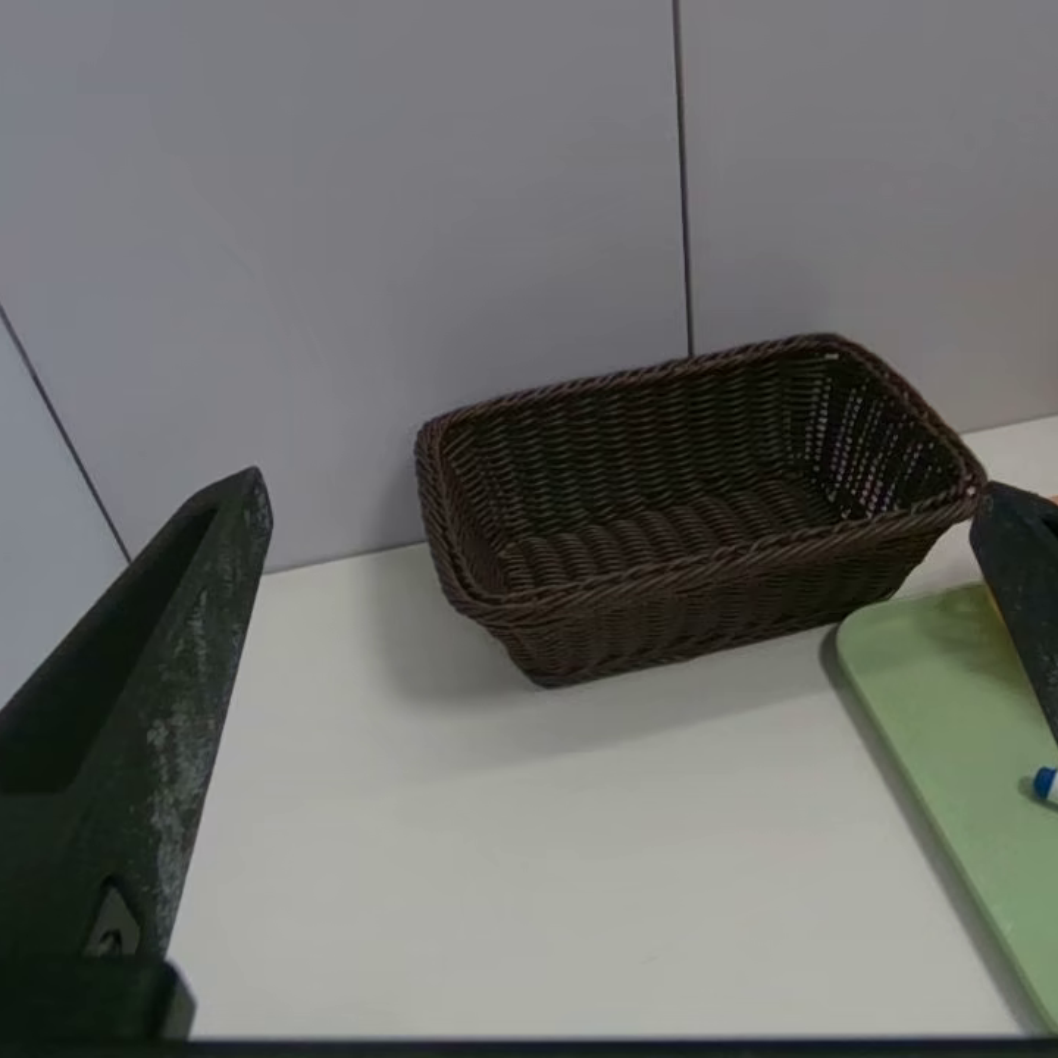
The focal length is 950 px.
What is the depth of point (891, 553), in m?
0.511
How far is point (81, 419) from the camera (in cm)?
58.4
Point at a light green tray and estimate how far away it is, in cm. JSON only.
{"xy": [929, 659], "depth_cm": 52.8}
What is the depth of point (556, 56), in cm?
50.4
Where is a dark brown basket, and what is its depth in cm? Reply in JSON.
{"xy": [681, 504], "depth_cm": 65.9}
